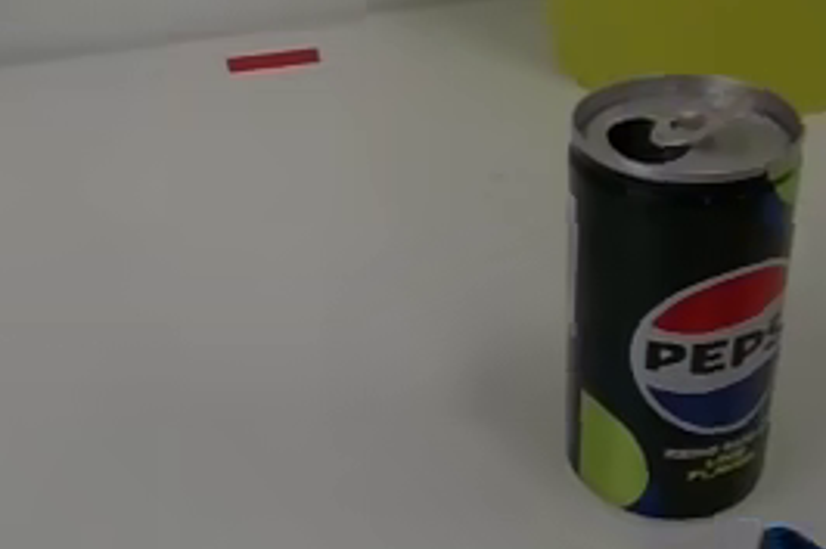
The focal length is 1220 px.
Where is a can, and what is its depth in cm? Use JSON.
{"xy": [681, 234], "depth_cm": 26.8}
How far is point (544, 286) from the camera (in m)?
0.42
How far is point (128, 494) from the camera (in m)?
0.35
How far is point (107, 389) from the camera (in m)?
0.39
